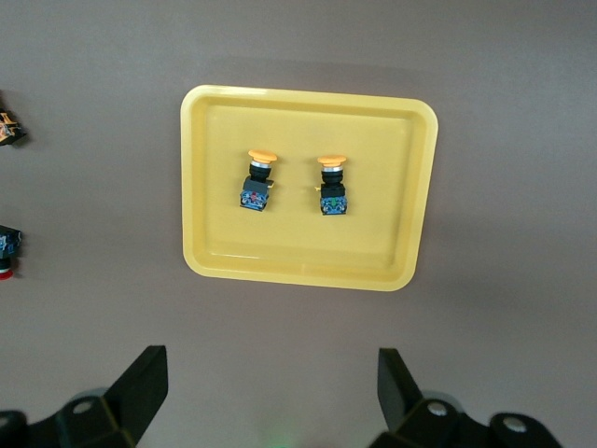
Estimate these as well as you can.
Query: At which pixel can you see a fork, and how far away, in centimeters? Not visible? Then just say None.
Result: None
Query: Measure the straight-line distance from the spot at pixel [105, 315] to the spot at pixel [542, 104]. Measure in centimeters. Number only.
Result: 71.9
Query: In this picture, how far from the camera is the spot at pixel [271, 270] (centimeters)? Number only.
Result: 53.2
